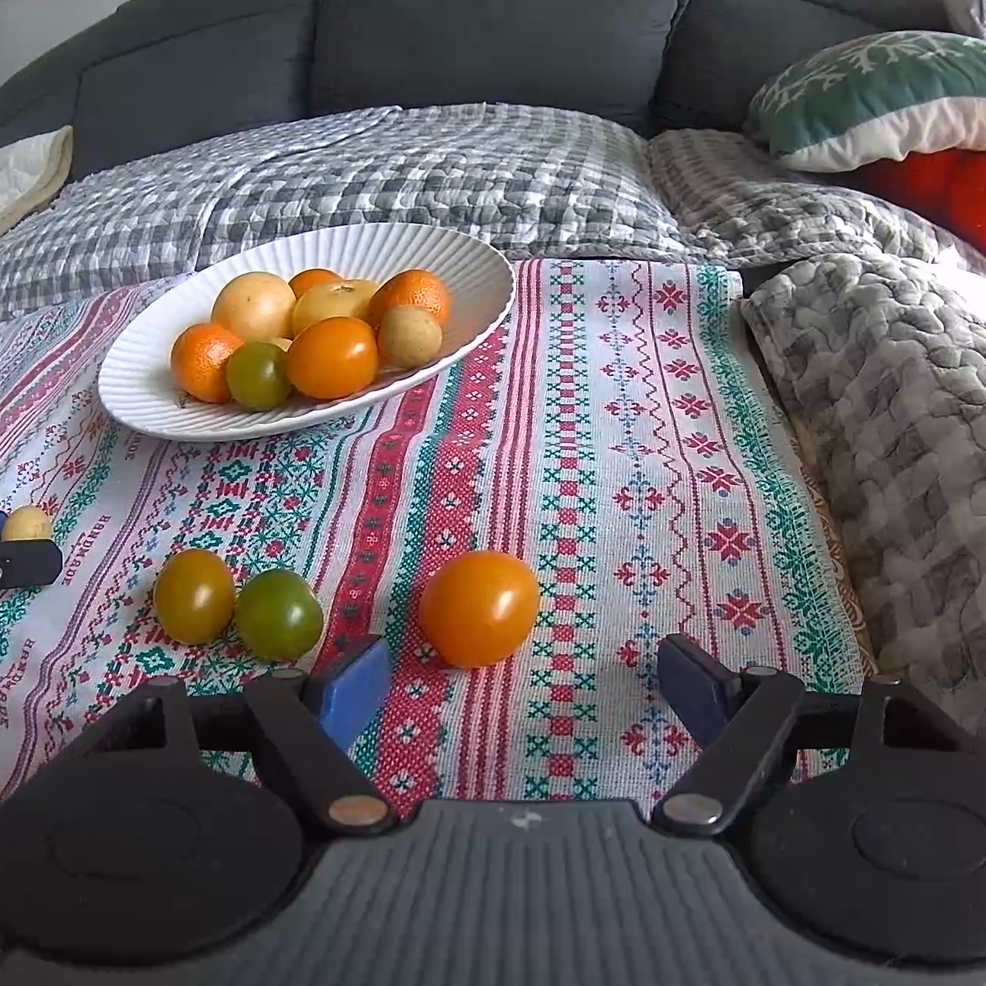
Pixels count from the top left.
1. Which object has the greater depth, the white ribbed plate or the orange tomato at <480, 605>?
the white ribbed plate
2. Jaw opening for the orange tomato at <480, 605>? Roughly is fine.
3 cm
